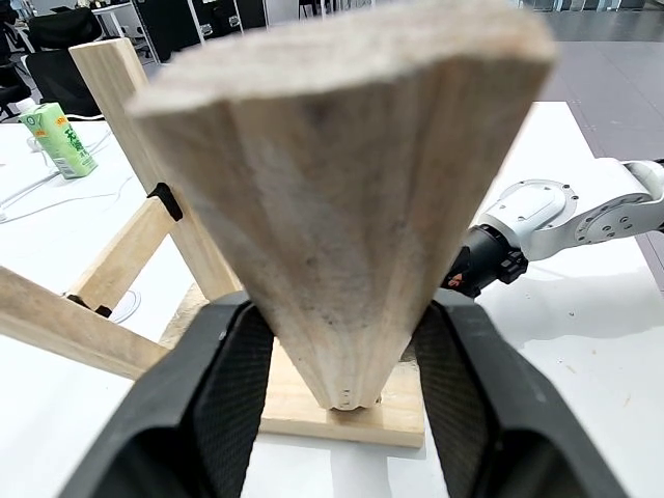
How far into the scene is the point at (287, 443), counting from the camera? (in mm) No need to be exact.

239mm.

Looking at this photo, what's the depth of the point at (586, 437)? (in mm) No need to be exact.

48mm.

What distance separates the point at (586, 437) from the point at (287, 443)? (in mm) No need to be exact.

231mm.

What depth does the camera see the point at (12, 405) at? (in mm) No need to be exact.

284mm.

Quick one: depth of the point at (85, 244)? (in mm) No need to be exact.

455mm.

